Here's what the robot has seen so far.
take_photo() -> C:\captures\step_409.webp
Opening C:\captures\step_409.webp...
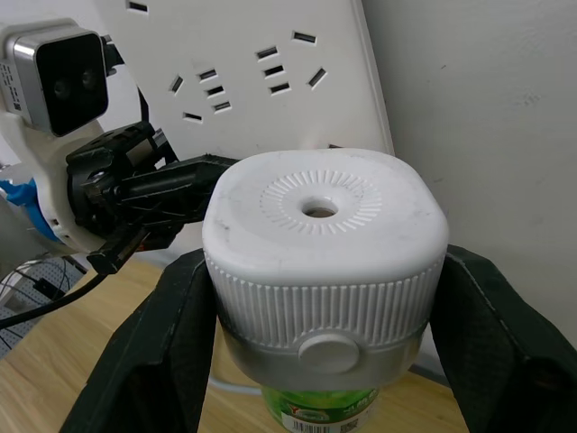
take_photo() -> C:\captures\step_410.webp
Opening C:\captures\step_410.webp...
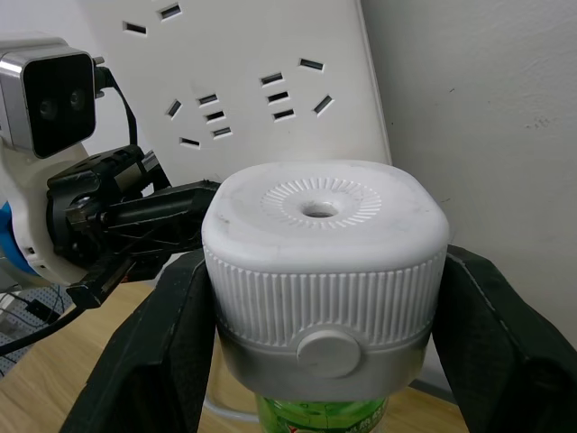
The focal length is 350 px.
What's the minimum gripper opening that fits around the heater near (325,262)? 4.8 centimeters
